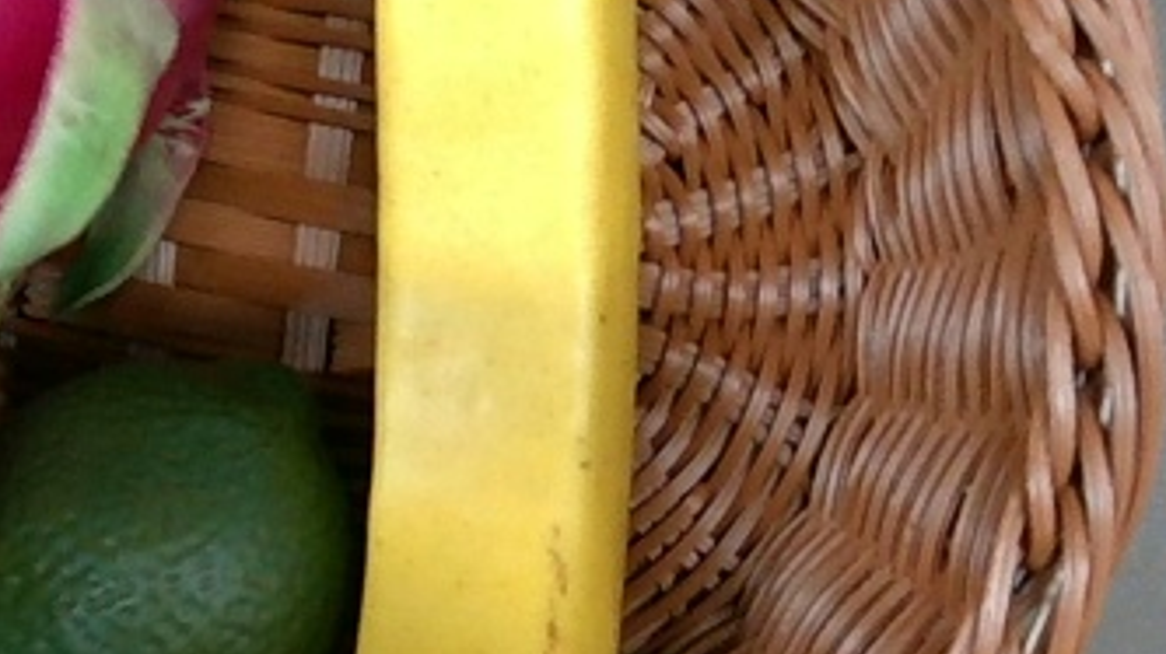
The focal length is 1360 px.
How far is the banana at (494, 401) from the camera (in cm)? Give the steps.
Actual size ≈ 3.6 cm
Edges: (376, 395), (632, 408)
Size in the image = √((632 − 376)² + (408 − 395)²) = 256 px
Depth = focal length × actual size / size in the image = 1360 × 3.6 / 256 = 19.1 cm
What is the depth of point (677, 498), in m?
0.219
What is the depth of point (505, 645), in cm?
17.7
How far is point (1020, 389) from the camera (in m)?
0.169
